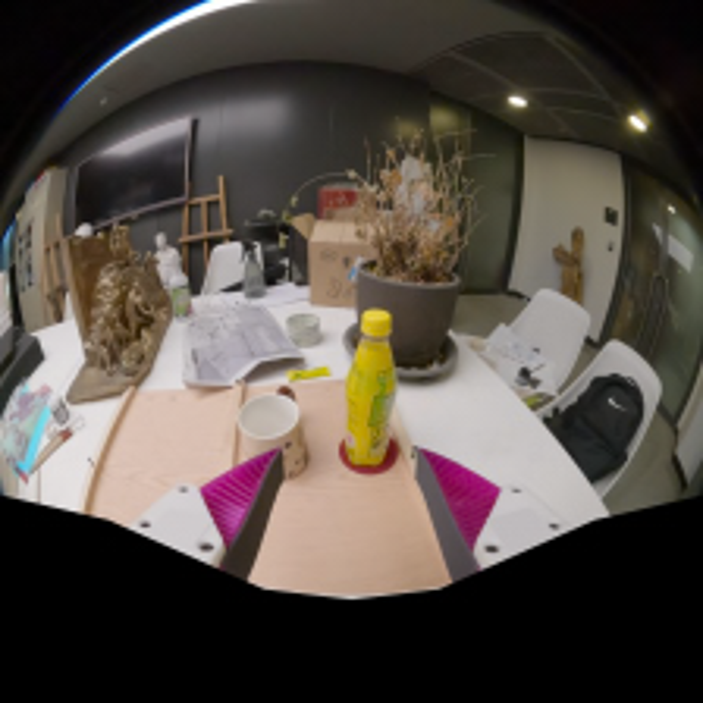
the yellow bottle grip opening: 54 millimetres
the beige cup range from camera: 384 millimetres
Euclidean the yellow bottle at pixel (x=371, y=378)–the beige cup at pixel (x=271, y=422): 180 millimetres
